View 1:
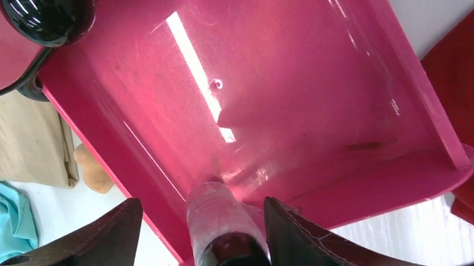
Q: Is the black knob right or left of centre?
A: Left.
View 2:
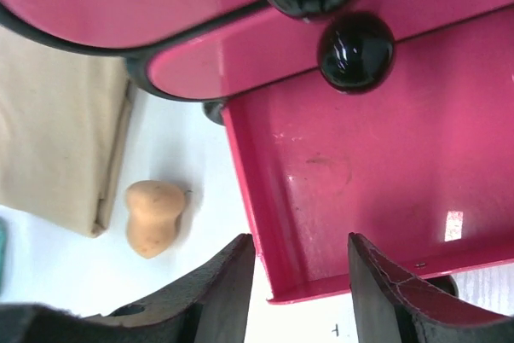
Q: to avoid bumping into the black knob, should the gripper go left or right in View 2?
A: Left.
